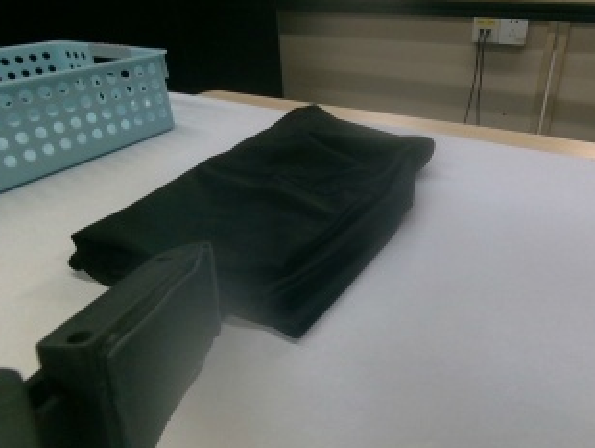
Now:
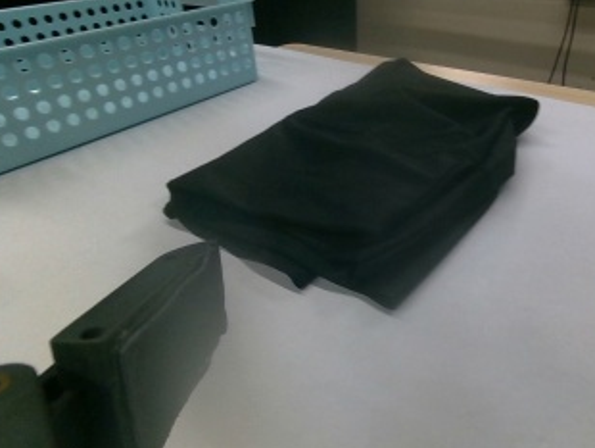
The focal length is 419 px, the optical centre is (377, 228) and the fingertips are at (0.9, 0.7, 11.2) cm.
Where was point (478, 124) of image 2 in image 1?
[379, 162]
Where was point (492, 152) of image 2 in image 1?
[391, 188]
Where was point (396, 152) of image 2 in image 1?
[303, 192]
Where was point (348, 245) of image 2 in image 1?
[254, 281]
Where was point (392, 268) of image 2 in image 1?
[296, 299]
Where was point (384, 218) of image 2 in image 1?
[289, 253]
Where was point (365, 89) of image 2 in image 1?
[276, 134]
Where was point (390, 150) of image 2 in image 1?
[297, 191]
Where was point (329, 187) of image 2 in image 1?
[238, 228]
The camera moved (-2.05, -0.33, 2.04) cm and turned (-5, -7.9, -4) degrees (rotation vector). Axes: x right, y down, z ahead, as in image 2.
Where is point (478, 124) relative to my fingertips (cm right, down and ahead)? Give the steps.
In image 1: (379, 162)
Lens distortion: small
Corrected for the turn = (379, 162) rotated by (5, 7.9, 4) degrees = (444, 125)
Shift in x = 444 - 478 = -34 px
Pixels from centre = 444 - 377 = 67 px
Depth = (focal length * move right - pixels from centre * move ahead) / shift = (419 * (-2.05) - 67 * 2.04) / (-34) = (-858.95 - 136.68) / (-34) = -995.63 / (-34) = 29.3 cm
Right of the camera = (x - centre x) * depth / focal length = (478 - 377) * 29.3 / 419 = 7.1 cm
Down from the camera = (y - centre y) * depth / focal length = (124 - 228) * 29.3 / 419 = -7.3 cm
Offset = (right, down, depth) - fingertips = (7.1, -7.3, 29.3) - (0.9, 0.7, 11.2) = (6.2, -8.0, 18.1) cm
If I closed now, would that point be between the fingertips? no
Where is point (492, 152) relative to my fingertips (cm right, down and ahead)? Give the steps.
In image 1: (391, 188)
Lens distortion: small
Corrected for the turn = (391, 188) rotated by (5, 7.9, 4) degrees = (454, 153)
Shift in x = 454 - 492 = -38 px
Pixels from centre = 454 - 377 = 77 px
Depth = (focal length * move right - pixels from centre * move ahead) / shift = (419 * (-2.05) - 77 * 2.04) / (-38) = (-858.95 - 157.08) / (-38) = -1016.03 / (-38) = 26.7 cm
Right of the camera = (x - centre x) * depth / focal length = (492 - 377) * 26.7 / 419 = 7.3 cm
Down from the camera = (y - centre y) * depth / focal length = (152 - 228) * 26.7 / 419 = -4.8 cm
Offset = (right, down, depth) - fingertips = (7.3, -4.8, 26.7) - (0.9, 0.7, 11.2) = (6.4, -5.5, 15.5) cm
If I closed now, would that point be between the fingertips? no
